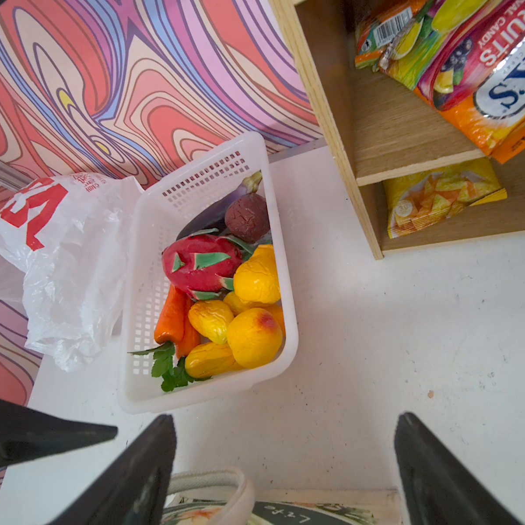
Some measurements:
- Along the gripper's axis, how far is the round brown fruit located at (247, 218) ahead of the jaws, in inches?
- ~14.9 in
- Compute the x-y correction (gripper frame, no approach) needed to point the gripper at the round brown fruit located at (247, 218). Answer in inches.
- left: 2.1 in, down: 2.5 in
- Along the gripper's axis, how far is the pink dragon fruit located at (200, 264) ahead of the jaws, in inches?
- ~12.2 in
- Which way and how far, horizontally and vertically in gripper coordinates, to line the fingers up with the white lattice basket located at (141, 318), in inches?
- left: 8.5 in, down: 7.4 in
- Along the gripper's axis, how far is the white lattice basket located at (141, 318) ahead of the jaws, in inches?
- ~12.0 in
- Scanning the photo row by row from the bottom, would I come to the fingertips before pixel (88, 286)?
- yes
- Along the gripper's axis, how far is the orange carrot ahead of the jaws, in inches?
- ~11.9 in
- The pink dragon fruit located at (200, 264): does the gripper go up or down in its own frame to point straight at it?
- down
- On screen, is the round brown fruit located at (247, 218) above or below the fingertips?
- above
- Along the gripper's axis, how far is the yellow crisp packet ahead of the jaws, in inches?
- ~11.3 in
